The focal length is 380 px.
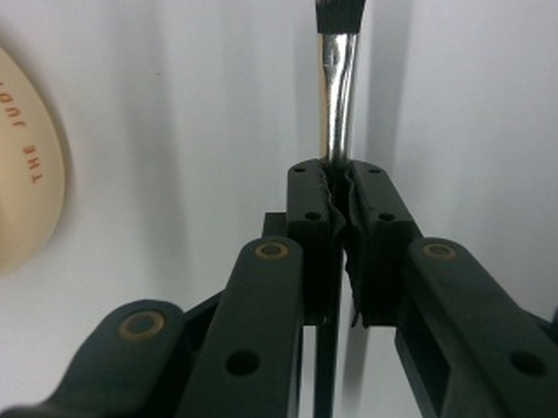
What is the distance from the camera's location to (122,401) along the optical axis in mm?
47

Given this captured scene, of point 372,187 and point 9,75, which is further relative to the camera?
point 9,75

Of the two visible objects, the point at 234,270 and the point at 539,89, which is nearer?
the point at 234,270

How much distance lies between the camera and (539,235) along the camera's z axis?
4.69 inches

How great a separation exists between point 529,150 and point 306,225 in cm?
8.1

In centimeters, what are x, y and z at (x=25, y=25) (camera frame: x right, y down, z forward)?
(-8.4, -6.1, 13.2)

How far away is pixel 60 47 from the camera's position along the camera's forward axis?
0.132m

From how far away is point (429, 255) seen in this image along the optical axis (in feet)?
0.238

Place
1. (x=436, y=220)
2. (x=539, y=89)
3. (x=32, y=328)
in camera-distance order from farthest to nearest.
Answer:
(x=32, y=328) → (x=436, y=220) → (x=539, y=89)

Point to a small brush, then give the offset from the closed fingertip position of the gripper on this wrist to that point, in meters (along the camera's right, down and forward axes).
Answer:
(337, 87), offset (0.000, -0.023, -0.022)

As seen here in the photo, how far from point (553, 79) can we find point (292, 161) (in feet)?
0.268

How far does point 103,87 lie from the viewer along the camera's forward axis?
0.134m

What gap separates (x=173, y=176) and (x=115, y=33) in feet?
0.163

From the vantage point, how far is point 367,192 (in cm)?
8.6

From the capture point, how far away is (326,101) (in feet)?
0.286

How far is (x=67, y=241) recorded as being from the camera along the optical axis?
0.163 metres

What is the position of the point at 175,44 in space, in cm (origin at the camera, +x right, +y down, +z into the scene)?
(-3.3, -5.3, 12.3)

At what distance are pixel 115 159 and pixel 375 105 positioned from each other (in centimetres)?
9.5
